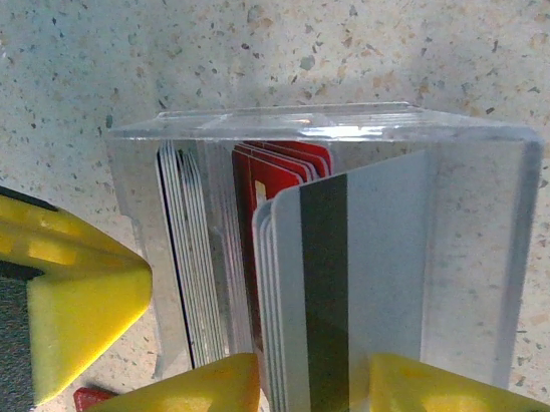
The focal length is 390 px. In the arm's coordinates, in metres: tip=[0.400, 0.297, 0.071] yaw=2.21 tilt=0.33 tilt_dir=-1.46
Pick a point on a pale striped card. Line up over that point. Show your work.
Pale striped card: pixel (330, 313)
Going straight down, the gripper lands at: (312, 371)
Offset right in the picture ≈ 0.006 m
Offset up in the picture ≈ 0.018 m
Picture right, in the arm's axes = (cos(yaw), sin(yaw)) = (cos(2.21), sin(2.21)) = (-0.597, 0.803)
Picture up, in the arm's axes = (-sin(yaw), cos(yaw)) = (-0.803, -0.597)
Move = offset right × picture right + offset up × picture up = 0.006 × (-0.597, 0.803) + 0.018 × (-0.803, -0.597) = (-0.018, -0.006) m
Goal = tip + move = (0.400, 0.297) + (-0.018, -0.006) = (0.382, 0.291) m
Length of the move = √((-0.018)² + (-0.006)²) = 0.019 m
Already lined up (within 0.02 m)? 0.019 < 0.02, so yes
